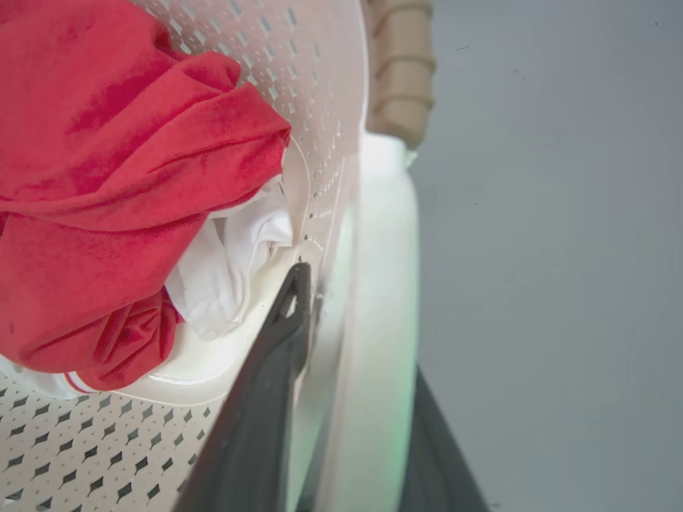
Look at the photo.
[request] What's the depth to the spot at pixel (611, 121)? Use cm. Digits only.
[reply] 46.8
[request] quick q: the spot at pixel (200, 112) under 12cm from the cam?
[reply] no
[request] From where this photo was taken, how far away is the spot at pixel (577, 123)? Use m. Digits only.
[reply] 0.464
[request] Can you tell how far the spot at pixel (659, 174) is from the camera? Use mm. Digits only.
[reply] 471
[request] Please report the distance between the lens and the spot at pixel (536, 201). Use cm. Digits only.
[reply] 45.3
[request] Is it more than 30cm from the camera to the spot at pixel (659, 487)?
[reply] yes
